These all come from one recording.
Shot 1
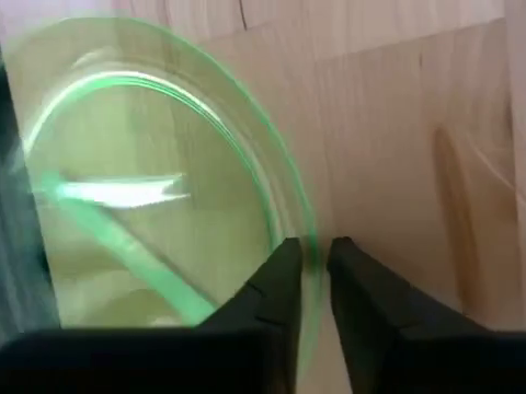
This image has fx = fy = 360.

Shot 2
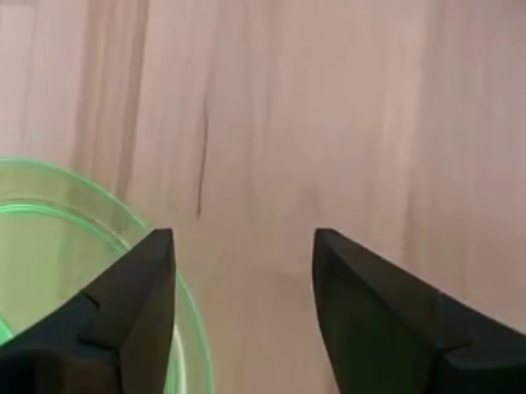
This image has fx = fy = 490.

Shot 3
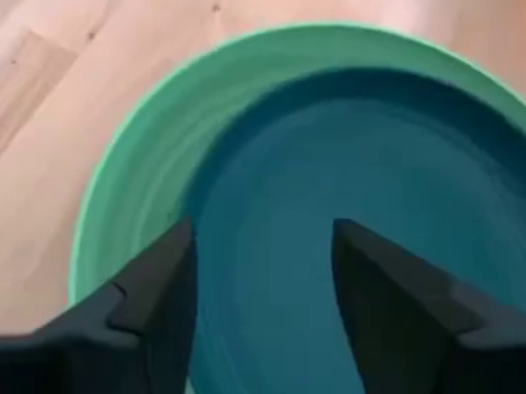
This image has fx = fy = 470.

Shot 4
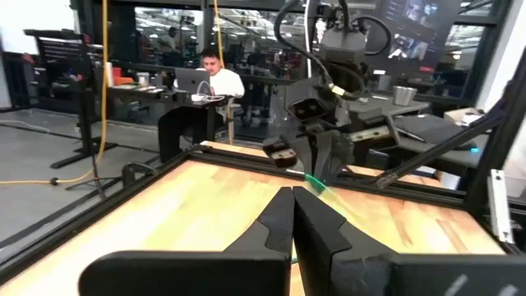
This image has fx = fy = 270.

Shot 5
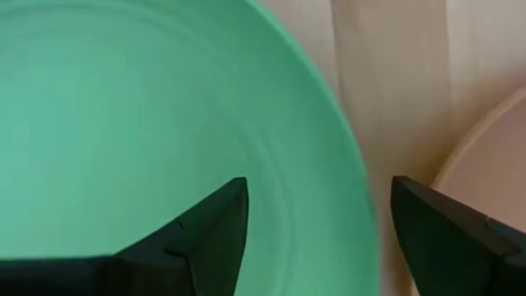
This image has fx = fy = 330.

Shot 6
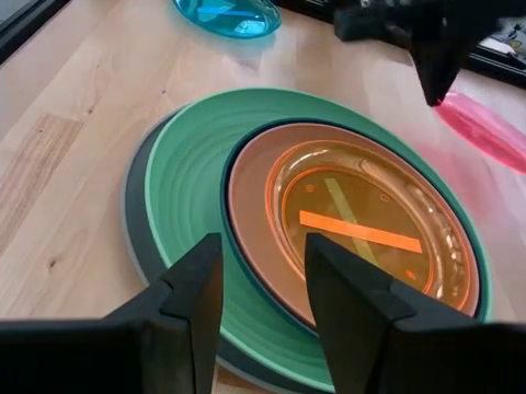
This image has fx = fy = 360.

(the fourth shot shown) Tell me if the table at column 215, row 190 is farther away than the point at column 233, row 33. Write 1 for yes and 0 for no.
0
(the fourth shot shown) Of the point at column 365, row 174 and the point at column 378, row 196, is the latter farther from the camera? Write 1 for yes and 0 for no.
0
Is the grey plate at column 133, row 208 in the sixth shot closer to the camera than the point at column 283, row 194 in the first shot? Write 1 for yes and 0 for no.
0
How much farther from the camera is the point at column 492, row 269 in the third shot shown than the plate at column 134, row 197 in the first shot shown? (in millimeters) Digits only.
96
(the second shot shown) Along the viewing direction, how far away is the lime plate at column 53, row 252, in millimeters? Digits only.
182
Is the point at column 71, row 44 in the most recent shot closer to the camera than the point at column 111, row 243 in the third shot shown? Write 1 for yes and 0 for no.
0
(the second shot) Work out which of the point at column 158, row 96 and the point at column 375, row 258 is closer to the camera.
point at column 375, row 258
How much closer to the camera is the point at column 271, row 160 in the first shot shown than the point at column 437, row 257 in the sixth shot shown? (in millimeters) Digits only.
156
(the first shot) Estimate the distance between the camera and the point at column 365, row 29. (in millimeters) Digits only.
92
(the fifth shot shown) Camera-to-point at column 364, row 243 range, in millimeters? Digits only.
139
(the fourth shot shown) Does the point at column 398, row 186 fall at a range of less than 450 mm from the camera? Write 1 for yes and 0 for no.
0
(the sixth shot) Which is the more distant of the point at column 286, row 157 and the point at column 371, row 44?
point at column 371, row 44
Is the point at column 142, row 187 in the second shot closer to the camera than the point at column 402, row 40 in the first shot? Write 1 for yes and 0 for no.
0
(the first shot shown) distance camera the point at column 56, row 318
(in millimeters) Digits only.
168
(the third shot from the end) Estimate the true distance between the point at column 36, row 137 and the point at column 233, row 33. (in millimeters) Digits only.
2593
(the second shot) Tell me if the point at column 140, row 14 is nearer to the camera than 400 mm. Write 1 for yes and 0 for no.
1
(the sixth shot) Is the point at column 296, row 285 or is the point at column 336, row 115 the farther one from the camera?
point at column 336, row 115
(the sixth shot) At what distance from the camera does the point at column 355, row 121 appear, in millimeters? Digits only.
337
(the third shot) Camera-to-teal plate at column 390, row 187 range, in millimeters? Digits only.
232
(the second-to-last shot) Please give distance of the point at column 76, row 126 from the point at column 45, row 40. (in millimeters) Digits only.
38
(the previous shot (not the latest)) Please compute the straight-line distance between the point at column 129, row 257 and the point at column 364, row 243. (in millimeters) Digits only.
106
